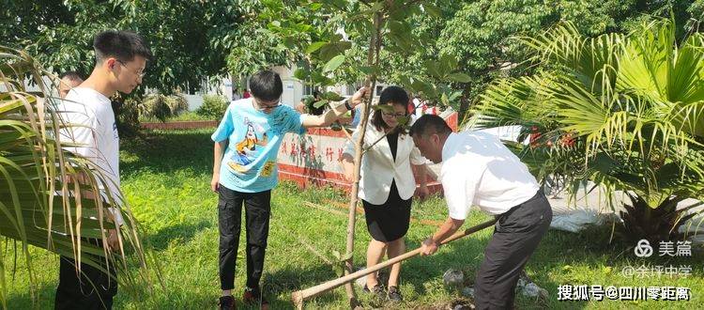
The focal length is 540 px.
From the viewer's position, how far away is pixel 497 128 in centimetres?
393

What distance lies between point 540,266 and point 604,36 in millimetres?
1801

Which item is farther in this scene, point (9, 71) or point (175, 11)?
point (175, 11)

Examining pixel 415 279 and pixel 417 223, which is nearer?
pixel 415 279

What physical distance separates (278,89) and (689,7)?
1204cm

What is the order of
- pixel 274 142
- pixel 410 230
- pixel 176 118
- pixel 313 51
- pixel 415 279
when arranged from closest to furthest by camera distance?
pixel 313 51 → pixel 274 142 → pixel 415 279 → pixel 410 230 → pixel 176 118

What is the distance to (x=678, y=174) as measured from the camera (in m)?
3.68

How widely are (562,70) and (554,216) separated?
2.32m

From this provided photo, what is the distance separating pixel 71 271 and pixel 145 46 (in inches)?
39.0

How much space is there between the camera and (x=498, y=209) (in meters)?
2.69

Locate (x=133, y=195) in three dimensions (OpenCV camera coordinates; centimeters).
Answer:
(-239, 45, 595)

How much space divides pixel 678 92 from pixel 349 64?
226 cm

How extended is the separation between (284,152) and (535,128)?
417 cm

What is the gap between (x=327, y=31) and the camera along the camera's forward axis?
275cm

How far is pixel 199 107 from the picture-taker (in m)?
21.4

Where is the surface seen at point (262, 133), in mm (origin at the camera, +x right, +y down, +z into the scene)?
(-526, -124, 3191)

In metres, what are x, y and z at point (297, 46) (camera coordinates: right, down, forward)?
(-0.32, -0.62, 3.13)

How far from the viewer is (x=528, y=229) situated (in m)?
2.67

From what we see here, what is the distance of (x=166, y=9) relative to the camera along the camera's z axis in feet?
25.1

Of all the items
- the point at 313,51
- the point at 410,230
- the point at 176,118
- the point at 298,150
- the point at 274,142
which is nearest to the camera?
the point at 313,51

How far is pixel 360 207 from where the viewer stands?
20.7 feet

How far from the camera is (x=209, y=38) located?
7.96 m

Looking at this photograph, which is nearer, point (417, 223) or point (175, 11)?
point (417, 223)
